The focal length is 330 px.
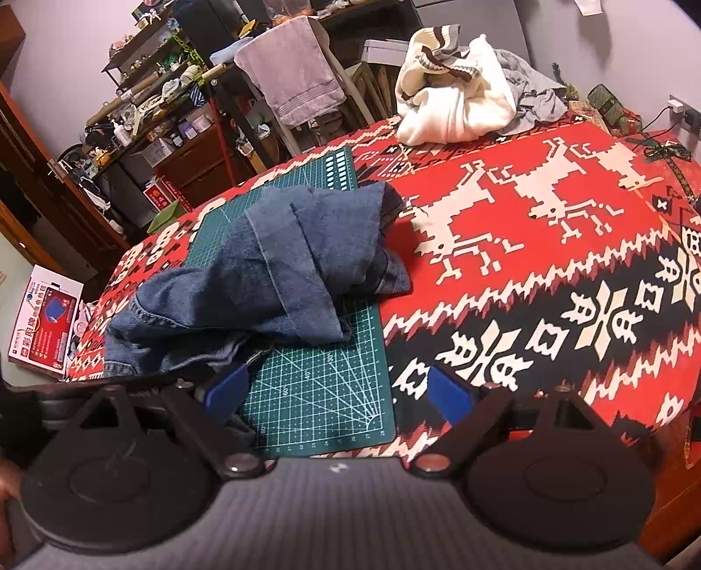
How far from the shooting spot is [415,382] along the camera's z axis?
20.7 centimetres

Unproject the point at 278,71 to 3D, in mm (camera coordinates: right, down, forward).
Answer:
(-201, -741, 916)

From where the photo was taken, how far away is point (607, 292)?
0.565 feet

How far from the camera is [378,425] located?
0.20 metres

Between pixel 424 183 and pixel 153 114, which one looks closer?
pixel 424 183

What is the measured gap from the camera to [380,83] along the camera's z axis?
1306 millimetres

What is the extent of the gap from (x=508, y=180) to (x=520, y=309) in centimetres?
15.6

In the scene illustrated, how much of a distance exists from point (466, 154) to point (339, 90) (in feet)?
2.73

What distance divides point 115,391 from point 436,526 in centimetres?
8.6

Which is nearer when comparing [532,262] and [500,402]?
[500,402]

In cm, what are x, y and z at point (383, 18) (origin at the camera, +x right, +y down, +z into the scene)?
(21.4, -125.8, 111.0)

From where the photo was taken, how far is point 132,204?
7.332 feet

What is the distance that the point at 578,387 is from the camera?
15.0cm

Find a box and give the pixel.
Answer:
(44, 324)

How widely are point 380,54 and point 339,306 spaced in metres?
1.41

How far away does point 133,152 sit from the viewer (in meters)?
1.58

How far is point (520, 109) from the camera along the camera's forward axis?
335 millimetres

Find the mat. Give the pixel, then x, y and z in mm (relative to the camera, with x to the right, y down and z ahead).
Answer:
[324, 394], at (-10, 77, 230)

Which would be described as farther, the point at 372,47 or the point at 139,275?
the point at 372,47
